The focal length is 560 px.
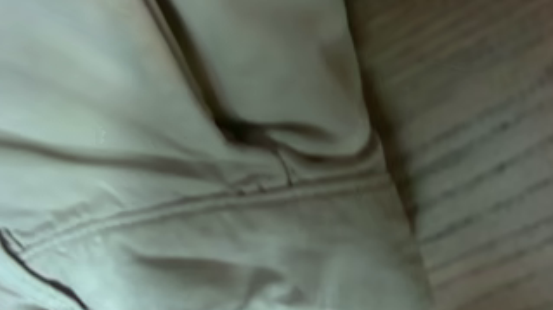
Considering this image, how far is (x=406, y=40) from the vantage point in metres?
0.142

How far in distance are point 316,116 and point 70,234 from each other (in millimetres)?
89

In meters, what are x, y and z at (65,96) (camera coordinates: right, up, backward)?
(-0.058, 0.016, -0.154)

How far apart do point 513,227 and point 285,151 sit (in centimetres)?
7.0

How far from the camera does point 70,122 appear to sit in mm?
157

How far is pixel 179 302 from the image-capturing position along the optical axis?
188mm

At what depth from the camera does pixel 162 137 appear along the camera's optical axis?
0.158 metres

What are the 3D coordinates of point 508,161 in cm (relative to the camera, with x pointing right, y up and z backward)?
(6.2, -0.2, -15.5)

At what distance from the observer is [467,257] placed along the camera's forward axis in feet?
0.561

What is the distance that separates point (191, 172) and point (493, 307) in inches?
4.11

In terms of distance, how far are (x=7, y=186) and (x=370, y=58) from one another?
11.5 centimetres

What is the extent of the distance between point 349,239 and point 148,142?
0.218ft

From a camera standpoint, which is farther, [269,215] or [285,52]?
[269,215]

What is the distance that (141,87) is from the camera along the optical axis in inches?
5.95

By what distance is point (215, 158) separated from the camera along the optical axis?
160 mm

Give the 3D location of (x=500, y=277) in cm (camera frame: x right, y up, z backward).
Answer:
(6.8, -3.8, -17.4)

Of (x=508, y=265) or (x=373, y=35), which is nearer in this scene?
(x=373, y=35)

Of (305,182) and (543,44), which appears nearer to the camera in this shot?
(543,44)

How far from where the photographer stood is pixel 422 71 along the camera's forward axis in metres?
0.145

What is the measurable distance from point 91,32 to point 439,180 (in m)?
0.102

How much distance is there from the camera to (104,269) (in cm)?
18.3
